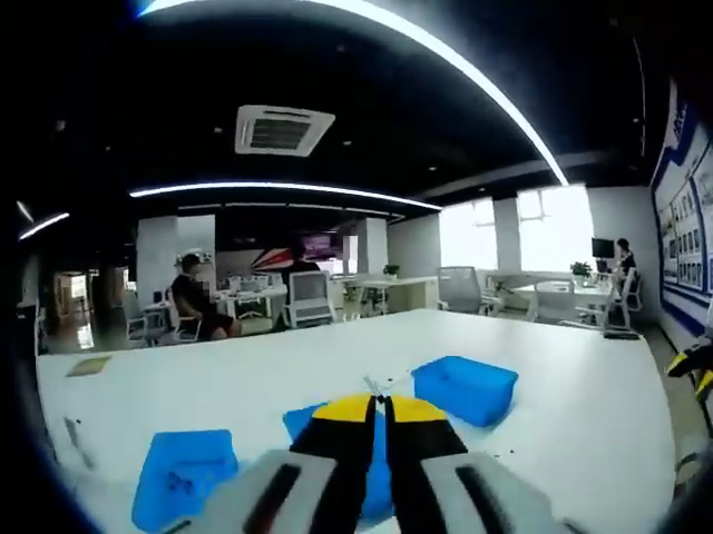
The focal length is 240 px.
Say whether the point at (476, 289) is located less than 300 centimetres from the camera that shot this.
yes
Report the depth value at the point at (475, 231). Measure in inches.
~183.6 inches
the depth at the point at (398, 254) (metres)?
~5.833 metres
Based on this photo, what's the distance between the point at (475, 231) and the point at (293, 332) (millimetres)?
~4751 millimetres
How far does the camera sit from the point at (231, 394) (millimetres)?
~389 millimetres
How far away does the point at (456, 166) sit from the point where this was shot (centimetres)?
~325.1 centimetres
